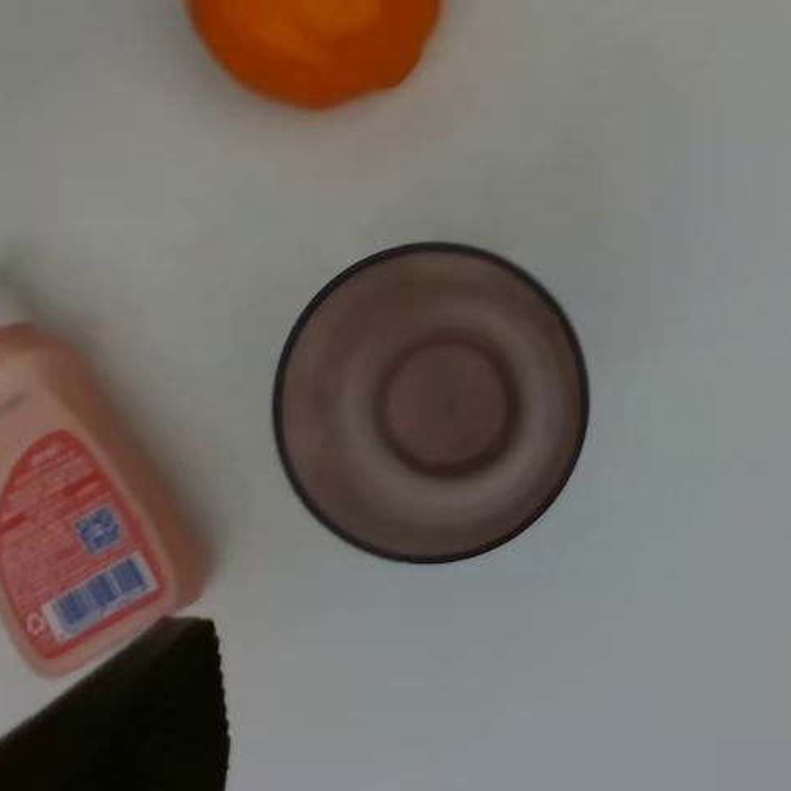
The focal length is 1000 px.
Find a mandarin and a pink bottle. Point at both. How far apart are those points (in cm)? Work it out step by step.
Mandarin: pixel (317, 40), depth ≈ 26.9 cm
Pink bottle: pixel (70, 528), depth ≈ 28.3 cm
Gap in the image plane ≈ 15.0 cm
Depth gap = 28.3 - 26.9 = 1.4 cm
Distance = √(gap in the image plane² + depth gap²) = √(15.0² + 1.4²) = 15.1 cm
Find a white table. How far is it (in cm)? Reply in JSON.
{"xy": [770, 248], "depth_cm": 32.4}
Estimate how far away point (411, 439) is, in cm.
32.0
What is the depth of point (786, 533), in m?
0.33
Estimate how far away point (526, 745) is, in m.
0.33
